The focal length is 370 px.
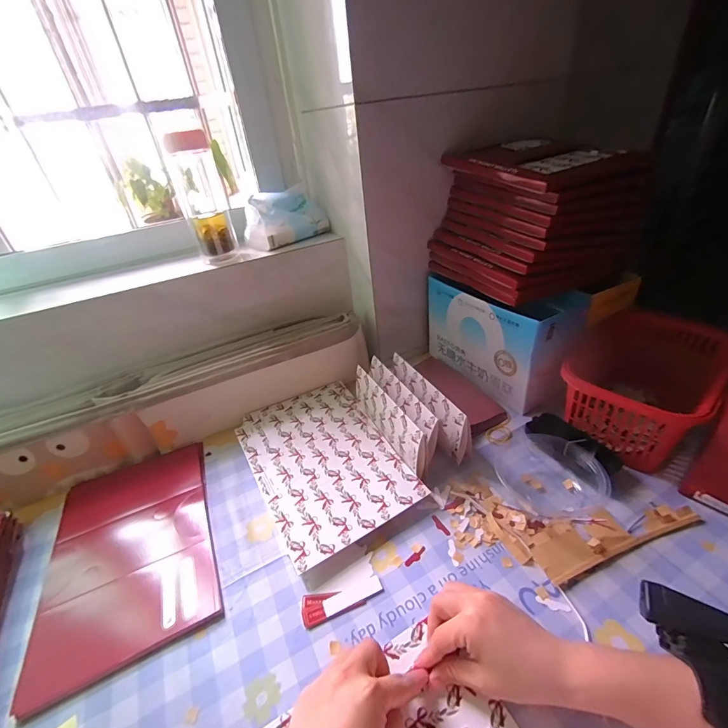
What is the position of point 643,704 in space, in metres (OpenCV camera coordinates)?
(0.191, 0.232, 0.252)

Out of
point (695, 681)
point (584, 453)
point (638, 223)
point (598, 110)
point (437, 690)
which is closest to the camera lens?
point (695, 681)

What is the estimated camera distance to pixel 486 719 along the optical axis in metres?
0.291

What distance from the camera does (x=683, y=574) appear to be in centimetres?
36.1

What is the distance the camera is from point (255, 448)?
0.536 m

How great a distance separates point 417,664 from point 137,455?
47.2 cm

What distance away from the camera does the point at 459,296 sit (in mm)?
572

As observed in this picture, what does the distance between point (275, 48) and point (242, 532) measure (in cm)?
71.7

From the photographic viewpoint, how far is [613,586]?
1.175 feet

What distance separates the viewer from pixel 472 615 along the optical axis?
29.2 cm

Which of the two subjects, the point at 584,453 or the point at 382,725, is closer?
the point at 382,725

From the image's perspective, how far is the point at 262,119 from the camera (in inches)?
24.69

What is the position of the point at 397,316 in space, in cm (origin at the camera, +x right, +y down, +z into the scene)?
(5.9, -8.4, 65.1)

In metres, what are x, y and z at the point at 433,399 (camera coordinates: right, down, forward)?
(0.095, 0.048, 0.505)

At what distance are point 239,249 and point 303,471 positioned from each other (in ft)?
1.252

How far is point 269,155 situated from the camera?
65.8 centimetres

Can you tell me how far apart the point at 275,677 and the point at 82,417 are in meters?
0.403

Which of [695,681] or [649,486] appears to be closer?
[695,681]

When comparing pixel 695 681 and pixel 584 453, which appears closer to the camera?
pixel 695 681

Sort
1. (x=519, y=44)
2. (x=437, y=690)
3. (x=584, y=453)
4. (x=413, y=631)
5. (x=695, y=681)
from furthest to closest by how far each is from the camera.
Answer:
1. (x=519, y=44)
2. (x=584, y=453)
3. (x=413, y=631)
4. (x=437, y=690)
5. (x=695, y=681)

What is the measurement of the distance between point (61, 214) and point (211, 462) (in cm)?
67.0

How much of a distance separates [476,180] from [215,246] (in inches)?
16.47

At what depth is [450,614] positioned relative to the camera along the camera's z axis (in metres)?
0.316
